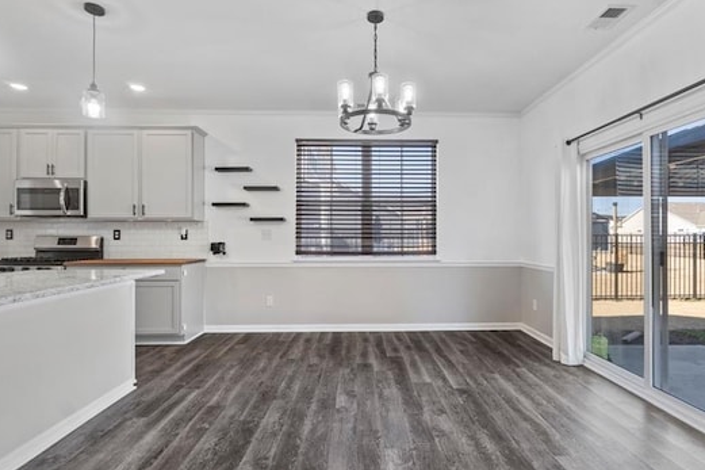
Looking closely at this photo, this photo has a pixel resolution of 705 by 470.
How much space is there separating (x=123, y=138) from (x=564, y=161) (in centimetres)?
477

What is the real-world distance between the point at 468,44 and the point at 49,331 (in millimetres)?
3520

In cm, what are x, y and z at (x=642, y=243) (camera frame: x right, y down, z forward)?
(222, 6, 300)

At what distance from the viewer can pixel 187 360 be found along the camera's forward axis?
399 centimetres

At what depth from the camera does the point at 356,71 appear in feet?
12.4

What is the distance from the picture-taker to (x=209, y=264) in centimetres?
509

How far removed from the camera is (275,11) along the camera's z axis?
280cm

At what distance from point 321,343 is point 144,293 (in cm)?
198

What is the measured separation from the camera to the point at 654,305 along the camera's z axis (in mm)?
2873

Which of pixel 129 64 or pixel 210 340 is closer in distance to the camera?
pixel 129 64

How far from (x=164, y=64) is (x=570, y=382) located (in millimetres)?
4475

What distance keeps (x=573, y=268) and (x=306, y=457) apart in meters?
2.89

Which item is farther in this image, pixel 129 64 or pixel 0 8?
pixel 129 64

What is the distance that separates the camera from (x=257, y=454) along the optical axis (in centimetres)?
226

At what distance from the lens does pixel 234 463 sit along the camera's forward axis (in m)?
2.17

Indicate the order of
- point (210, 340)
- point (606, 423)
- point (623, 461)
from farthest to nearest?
point (210, 340) → point (606, 423) → point (623, 461)

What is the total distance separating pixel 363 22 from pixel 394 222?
266 cm

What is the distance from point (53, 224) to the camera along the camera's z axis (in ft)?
16.6

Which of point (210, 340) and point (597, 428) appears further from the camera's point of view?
point (210, 340)

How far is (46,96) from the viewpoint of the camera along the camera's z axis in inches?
182

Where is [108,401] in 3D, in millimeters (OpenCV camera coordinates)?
(-1716, 1176, 2947)

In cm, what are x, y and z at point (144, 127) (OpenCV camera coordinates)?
(-238, -123, 471)

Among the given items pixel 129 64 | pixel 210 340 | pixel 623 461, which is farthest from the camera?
pixel 210 340
